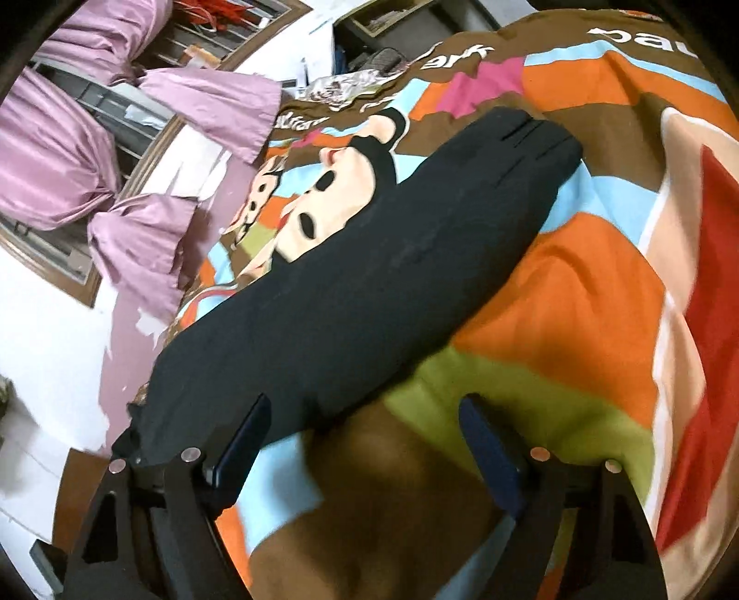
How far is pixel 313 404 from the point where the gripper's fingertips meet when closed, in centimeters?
3.1

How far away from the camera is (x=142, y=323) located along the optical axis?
968 mm

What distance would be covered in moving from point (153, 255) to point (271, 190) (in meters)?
0.56

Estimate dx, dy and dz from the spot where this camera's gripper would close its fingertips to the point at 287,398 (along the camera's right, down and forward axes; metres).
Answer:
(-0.043, 0.005, 0.015)

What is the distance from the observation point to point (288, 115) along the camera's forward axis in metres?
0.79

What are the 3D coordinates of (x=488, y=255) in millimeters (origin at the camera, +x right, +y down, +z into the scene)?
(59, -31, 124)

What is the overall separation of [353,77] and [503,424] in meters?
1.04

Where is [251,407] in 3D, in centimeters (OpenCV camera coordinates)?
(-4.2, 3.2, 9.5)

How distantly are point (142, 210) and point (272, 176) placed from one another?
1.933ft

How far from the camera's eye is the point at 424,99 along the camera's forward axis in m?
0.29

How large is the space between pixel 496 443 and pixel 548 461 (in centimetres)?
1.8

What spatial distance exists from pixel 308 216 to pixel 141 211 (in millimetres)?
975

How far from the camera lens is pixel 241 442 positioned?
0.265ft

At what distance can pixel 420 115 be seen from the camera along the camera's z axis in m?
0.28

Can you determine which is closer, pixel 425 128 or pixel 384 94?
pixel 425 128

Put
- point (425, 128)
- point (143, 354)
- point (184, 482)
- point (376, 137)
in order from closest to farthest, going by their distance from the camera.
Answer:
point (184, 482) < point (425, 128) < point (376, 137) < point (143, 354)

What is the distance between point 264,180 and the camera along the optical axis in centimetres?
80.2

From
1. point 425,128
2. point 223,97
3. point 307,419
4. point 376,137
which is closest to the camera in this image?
point 307,419

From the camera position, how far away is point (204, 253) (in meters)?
1.03

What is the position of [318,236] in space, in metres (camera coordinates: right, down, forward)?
(-0.057, -0.101, 0.329)

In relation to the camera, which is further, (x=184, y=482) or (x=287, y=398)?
(x=287, y=398)

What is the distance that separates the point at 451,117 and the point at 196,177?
43.10 inches

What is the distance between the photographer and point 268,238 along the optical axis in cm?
53.3

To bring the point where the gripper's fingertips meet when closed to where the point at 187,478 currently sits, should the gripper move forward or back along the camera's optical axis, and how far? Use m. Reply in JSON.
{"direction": "back", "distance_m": 0.073}

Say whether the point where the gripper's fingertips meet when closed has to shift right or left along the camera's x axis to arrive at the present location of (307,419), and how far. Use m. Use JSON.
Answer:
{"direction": "left", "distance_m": 0.031}

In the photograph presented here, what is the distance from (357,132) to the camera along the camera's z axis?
1.099 ft

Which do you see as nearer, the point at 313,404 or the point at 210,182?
the point at 313,404
